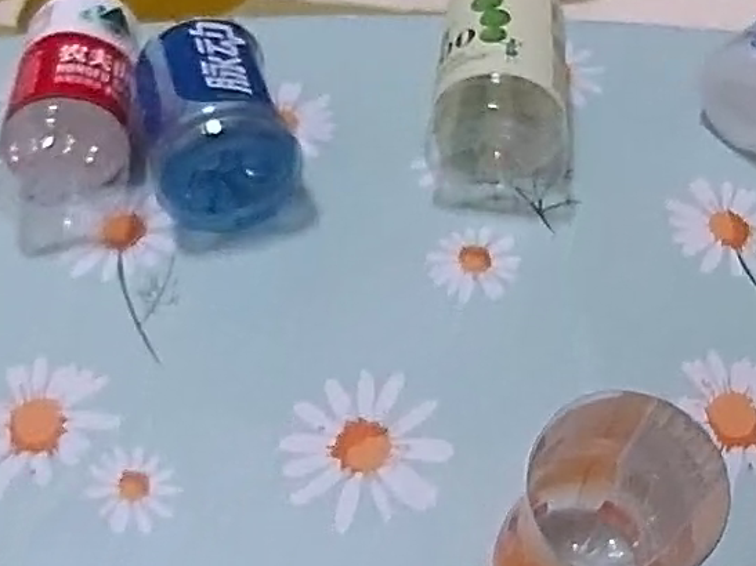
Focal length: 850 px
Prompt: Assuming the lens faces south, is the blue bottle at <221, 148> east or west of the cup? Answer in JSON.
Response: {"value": "east"}

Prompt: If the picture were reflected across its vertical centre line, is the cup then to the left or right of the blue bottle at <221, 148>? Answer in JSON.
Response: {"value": "left"}

